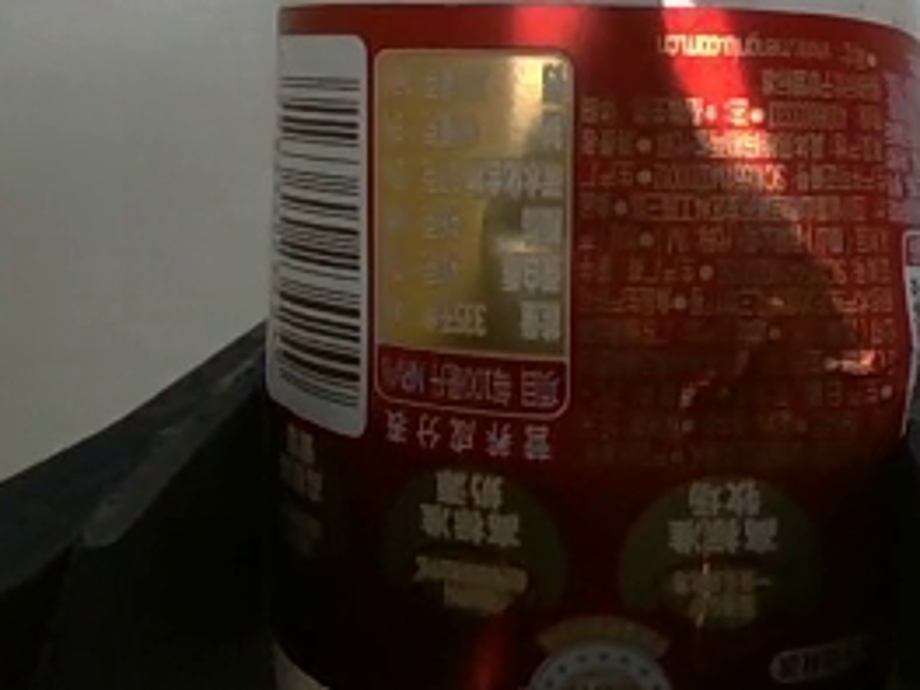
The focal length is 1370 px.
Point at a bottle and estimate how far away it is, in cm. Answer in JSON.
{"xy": [599, 278], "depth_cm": 9.7}
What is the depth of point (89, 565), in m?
0.08
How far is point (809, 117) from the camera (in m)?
0.10
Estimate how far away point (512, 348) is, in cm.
9.7
